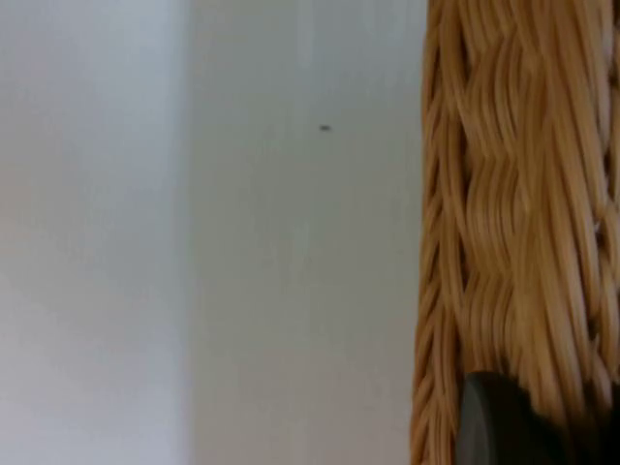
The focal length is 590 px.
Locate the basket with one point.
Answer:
(523,194)

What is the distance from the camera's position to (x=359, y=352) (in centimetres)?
24.2

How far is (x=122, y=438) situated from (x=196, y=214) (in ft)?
0.293

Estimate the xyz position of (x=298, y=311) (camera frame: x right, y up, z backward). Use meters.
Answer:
(-0.006, -0.027, -0.238)

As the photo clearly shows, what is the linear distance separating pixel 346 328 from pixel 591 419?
15.0 centimetres

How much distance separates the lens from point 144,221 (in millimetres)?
228

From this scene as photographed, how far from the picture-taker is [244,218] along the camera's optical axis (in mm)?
235

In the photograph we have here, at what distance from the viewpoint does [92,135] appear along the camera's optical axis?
22.5 cm

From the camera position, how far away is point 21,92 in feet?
0.724

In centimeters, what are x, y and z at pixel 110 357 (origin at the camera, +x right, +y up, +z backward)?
(-7.7, -4.3, -22.6)

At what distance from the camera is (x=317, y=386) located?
23.9 centimetres

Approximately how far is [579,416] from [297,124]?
0.558ft

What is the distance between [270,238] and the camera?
0.236 metres

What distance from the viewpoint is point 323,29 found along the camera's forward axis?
0.240 meters
